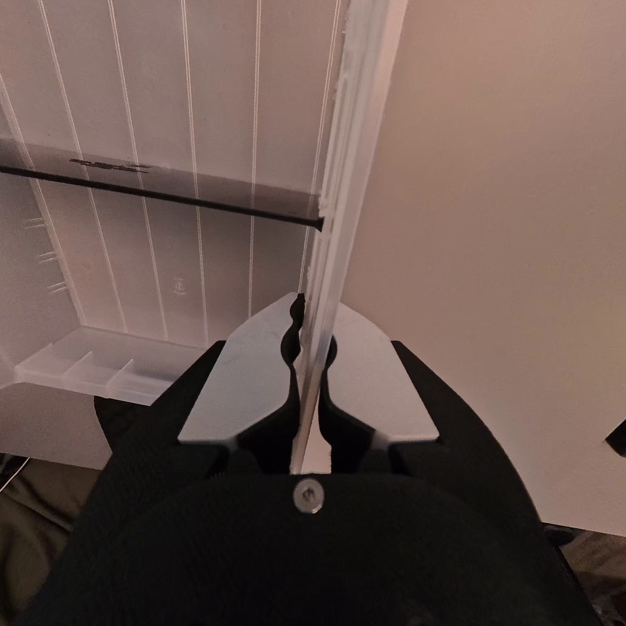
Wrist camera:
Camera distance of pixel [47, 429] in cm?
Around 30.9 centimetres.

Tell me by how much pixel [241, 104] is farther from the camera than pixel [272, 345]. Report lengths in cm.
4.0 centimetres behind.

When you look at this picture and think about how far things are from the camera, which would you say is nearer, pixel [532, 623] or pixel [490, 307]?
Pixel [532, 623], it seems.

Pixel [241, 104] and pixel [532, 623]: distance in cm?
My estimate is 19.1 centimetres.

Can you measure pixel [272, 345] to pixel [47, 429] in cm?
About 38.8 centimetres.

